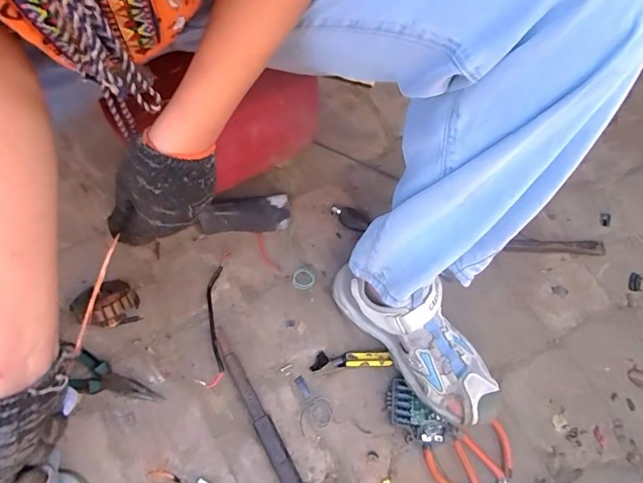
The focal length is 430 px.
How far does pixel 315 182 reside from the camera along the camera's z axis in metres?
0.704

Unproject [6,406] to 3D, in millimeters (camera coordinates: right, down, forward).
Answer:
(-218, 114, 297)

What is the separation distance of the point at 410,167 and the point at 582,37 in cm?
18.2

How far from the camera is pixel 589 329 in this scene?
62.0 centimetres

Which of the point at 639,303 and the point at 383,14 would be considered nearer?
the point at 383,14

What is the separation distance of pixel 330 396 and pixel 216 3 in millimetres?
479

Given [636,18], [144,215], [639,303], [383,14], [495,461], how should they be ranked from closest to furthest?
[636,18]
[383,14]
[144,215]
[495,461]
[639,303]

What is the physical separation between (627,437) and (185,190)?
635mm

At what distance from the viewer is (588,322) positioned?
62.5 centimetres

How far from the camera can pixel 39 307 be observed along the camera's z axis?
319 millimetres

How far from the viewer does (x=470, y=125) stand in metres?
0.336

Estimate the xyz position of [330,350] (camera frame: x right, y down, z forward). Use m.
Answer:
(0.012, 0.154, 0.606)

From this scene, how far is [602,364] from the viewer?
0.602 m

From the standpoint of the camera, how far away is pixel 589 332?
0.619 m

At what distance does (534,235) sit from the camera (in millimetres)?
681

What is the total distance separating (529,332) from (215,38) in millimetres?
553

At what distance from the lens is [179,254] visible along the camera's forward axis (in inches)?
25.56

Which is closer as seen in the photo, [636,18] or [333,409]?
[636,18]

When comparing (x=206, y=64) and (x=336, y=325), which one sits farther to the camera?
(x=336, y=325)

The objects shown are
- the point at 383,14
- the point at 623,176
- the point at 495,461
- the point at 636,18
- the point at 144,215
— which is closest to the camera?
the point at 636,18

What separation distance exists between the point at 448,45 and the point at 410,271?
0.243 meters

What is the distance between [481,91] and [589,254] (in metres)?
0.468

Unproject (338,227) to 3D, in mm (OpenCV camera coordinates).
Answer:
(27, -23, 679)
